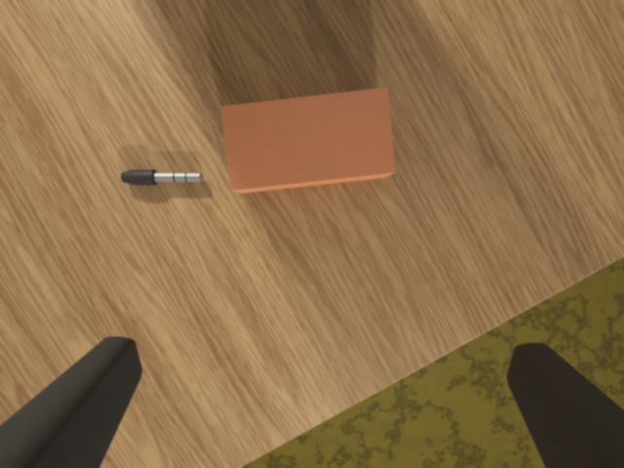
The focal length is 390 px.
What's the depth of the plug near <158, 176> in this frame?
=> approximately 0.245 meters
Which of the block near <308, 140> and the spot at <119, 123> is at the front, depth-wise?
=> the block near <308, 140>
When you look at this picture and think about how far things are from the camera, which would you say is nearer, the spot at <617, 393> or the spot at <421, 352>?
=> the spot at <421, 352>
